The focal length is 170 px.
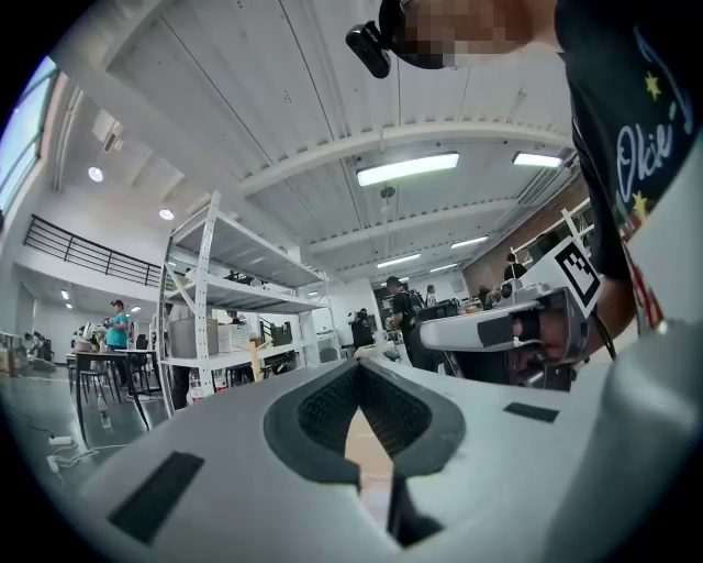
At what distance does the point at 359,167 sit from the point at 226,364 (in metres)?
2.285

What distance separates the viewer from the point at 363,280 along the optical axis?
5.434 metres

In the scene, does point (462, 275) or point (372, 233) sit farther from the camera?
point (462, 275)

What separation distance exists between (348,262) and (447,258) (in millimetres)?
2883

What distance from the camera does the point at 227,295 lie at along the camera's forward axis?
1054 mm

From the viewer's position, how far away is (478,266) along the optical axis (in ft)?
14.093

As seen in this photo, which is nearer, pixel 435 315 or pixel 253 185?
pixel 435 315

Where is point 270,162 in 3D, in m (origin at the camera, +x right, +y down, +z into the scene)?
(-0.928, -1.285, 1.515)

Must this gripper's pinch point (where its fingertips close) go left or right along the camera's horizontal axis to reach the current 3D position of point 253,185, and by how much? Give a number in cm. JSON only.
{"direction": "left", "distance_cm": 113.7}

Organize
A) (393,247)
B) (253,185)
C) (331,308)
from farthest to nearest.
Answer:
1. (393,247)
2. (331,308)
3. (253,185)

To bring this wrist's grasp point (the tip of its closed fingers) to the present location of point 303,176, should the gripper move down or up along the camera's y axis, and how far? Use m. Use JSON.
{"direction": "up", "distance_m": 1.305}

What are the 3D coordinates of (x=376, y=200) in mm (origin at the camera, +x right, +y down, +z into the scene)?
(355, -1248, 2538)

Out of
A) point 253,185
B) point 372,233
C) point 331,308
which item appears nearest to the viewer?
point 253,185

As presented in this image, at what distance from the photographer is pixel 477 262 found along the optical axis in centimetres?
434.2

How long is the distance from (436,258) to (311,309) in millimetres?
3788

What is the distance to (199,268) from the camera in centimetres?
64.7

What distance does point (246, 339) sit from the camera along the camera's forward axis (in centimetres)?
122.7

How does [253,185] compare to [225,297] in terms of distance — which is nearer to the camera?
[225,297]

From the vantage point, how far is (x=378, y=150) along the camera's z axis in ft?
5.399

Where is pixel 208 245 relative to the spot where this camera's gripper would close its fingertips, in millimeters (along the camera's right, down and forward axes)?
(-793, -225, 606)

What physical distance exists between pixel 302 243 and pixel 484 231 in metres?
4.799

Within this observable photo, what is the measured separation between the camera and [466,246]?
4.191 metres

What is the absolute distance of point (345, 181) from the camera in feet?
6.735

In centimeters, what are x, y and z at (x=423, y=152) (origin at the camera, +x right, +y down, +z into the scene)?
(87.2, -158.3, 171.5)

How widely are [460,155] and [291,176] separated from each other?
2284 millimetres

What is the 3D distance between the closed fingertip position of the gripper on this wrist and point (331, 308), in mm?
2422

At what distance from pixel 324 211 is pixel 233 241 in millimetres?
1718
